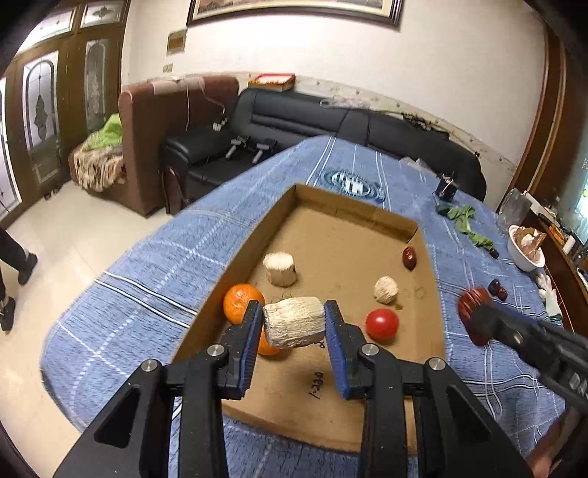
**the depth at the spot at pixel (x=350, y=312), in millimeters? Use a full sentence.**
From the viewpoint of this photo, the spot at pixel (x=350, y=312) is 215 millimeters away.

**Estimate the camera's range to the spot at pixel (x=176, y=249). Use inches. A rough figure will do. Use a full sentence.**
The spot at pixel (x=176, y=249) sits 9 inches from the camera.

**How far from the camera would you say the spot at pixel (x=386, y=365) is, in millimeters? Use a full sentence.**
The distance from the camera to the spot at pixel (x=386, y=365) is 67 millimeters.

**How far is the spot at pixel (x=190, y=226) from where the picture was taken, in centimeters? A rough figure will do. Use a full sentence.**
Along the camera's viewing axis, the spot at pixel (x=190, y=226) is 26 centimeters out.

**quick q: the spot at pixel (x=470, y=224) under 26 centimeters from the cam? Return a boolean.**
false

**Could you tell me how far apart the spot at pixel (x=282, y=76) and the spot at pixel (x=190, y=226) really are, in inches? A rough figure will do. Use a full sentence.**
The Euclidean distance from the spot at pixel (x=282, y=76) to the spot at pixel (x=190, y=226) measures 64 inches.

